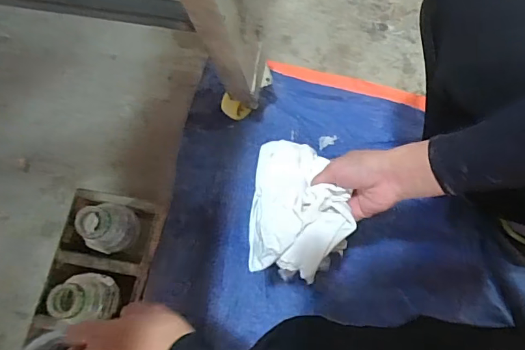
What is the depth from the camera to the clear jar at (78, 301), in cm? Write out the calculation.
Edges: (45, 304), (120, 293)
Physical size across the line of sight ≈ 9.6 cm
Size in pixels = sqrt((120 - 45)^2 + (304 - 293)^2) = 76 px
Focal length ≈ 450 px
Depth = focal length * physical size / size in pixels = 450 * 9.6 / 76 = 56.8 cm
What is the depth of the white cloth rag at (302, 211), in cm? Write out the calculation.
Edges: (306, 144), (306, 282)
Physical size across the line of sight ≈ 15.9 cm
Size in pixels = 282 - 144 = 138 px
Depth = focal length * physical size / size in pixels = 450 * 15.9 / 138 = 51.8 cm
